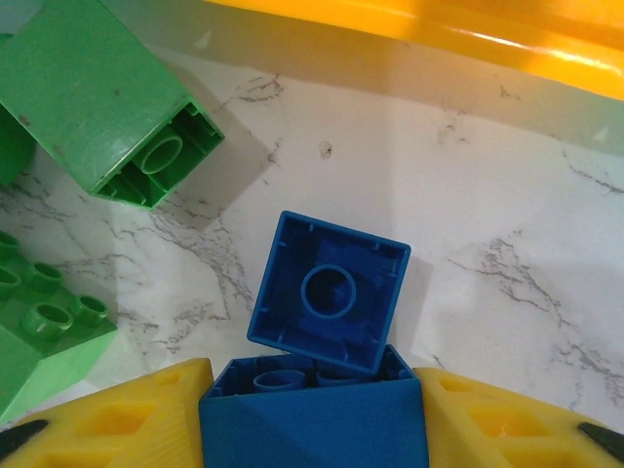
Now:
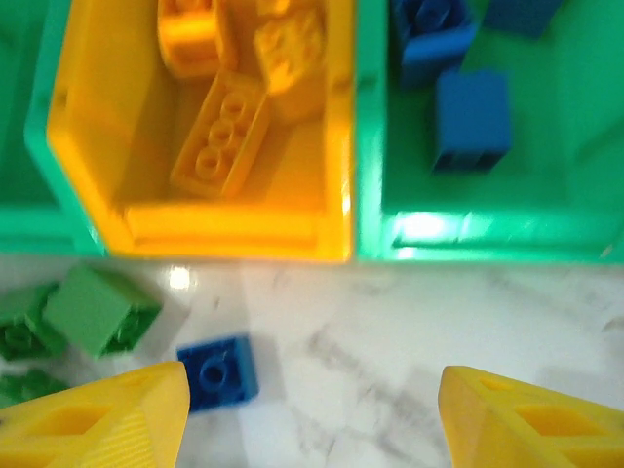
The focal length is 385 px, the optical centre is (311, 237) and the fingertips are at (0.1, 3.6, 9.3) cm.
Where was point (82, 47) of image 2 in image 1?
out of view
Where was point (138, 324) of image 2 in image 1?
[183, 148]
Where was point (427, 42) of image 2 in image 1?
out of view
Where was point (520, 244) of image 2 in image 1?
out of view
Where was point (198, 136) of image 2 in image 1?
out of view
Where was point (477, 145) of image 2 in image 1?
out of view
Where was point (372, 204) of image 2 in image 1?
out of view
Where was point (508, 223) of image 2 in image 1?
out of view
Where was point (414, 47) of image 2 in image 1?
out of view
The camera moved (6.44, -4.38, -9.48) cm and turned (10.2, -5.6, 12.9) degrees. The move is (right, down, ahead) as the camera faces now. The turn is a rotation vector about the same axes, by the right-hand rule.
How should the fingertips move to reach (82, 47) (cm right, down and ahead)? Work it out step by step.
Match in image 1: out of view, so can't triangulate
Depth by eye ≈ 15.8 cm
Right of the camera = (x − centre x) × depth ÷ focal length = (82 − 311) × 15.8 ÷ 385 = -9.4 cm
Down from the camera = (y − centre y) × depth ÷ focal length = (47 − 237) × 15.8 ÷ 385 = -7.8 cm
Offset = (right, down, depth) − fingertips = (-9.4, -7.8, 15.8) − (0.1, 3.6, 9.3) = (-9.5, -11.4, 6.5) cm
Would the fingertips close on that exact spot? no
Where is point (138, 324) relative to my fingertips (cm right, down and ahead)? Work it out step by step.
Match in image 1: (183, 148)
Lens distortion: small
With the camera's turn undone = (183, 148) rotated by (-10.2, 5.6, -12.9) degrees = (217, 244)
Parallax in y = 244 − 324 = -80 px
Pixels from centre = 244 − 237 = 7 px
Depth = (focal length × move down − pixels from centre × move ahead) ÷ parallax = (385 × (-4.38) − 7 × (-9.48)) ÷ (-80) = (-1686.3 − (-66.36)) ÷ (-80) = -1619.94 ÷ (-80) = 20.2 cm
Right of the camera = (x − centre x) × depth ÷ focal length = (138 − 311) × 20.2 ÷ 385 = -9.1 cm
Down from the camera = (y − centre y) × depth ÷ focal length = (324 − 237) × 20.2 ÷ 385 = 4.6 cm
Offset = (right, down, depth) − fingertips = (-9.1, 4.6, 20.2) − (0.1, 3.6, 9.3) = (-9.2, 1.0, 10.9) cm
Would the fingertips close on that exact spot? no
